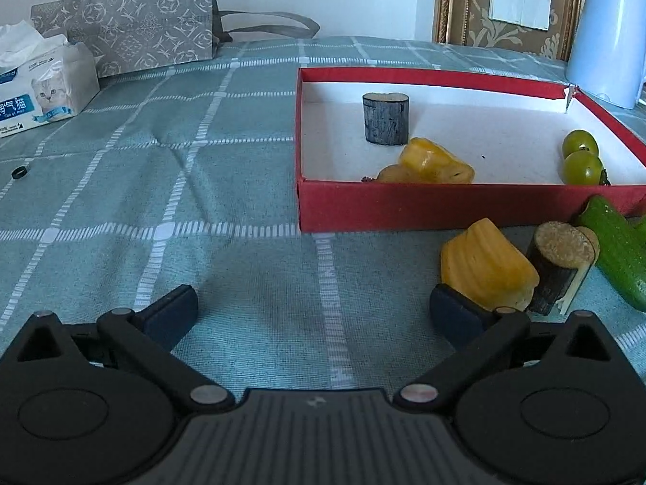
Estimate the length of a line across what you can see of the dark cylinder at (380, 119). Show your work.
Physical size ≈ 3.3 cm
Endpoints: (364, 119), (408, 119)
Apparent size = 408 - 364 = 44 px
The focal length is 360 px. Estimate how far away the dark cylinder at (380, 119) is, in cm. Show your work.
Depth = focal length * physical size / apparent size = 360 * 3.3 / 44 = 27.0 cm
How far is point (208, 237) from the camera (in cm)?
18.6
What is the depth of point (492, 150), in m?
0.263
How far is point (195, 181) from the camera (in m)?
0.228
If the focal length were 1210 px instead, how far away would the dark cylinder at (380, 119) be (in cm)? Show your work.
Depth = focal length * physical size / apparent size = 1210 * 3.3 / 44 = 90.8 cm
